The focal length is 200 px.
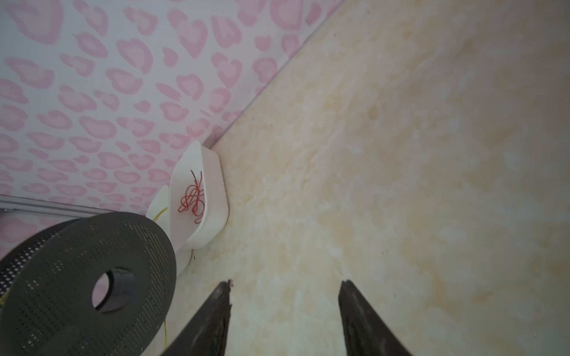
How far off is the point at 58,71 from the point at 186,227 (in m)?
0.395

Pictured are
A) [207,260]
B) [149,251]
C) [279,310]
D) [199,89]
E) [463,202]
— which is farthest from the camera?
[199,89]

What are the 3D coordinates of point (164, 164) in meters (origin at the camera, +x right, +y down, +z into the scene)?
(-0.389, -0.046, 0.655)

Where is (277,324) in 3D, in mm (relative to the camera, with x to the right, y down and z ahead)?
(-9, 205, 300)

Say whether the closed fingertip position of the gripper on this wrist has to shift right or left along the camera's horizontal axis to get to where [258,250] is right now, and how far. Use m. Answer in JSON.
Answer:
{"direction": "left", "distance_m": 0.045}

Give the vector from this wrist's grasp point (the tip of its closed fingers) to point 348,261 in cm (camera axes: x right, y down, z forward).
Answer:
(8.4, 4.9, 16.1)

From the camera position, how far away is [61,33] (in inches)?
14.17

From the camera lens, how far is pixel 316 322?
0.262m

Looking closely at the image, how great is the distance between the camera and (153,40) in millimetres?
395

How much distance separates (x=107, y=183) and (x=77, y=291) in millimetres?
559

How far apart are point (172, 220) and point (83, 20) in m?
0.395

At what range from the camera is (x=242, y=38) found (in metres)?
0.427

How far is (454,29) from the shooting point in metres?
0.243

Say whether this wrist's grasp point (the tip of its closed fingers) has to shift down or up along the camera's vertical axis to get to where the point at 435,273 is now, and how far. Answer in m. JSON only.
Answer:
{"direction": "down", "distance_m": 0.038}

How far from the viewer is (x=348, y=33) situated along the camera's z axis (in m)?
0.355

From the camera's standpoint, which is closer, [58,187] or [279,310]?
[279,310]

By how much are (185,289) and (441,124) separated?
588 millimetres

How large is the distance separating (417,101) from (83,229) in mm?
443

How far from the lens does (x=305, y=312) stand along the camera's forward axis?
276 millimetres

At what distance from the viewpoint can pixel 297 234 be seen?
316 mm

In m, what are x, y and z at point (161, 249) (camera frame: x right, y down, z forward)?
(-0.210, 0.113, 0.344)

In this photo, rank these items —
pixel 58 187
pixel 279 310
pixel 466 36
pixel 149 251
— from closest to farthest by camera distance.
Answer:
pixel 466 36 → pixel 279 310 → pixel 149 251 → pixel 58 187

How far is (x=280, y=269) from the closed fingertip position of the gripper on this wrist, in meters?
0.243

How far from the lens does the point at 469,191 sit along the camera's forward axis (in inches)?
7.75

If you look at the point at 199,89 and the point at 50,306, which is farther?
the point at 199,89

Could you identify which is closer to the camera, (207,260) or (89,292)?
(89,292)

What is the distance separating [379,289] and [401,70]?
0.267 meters
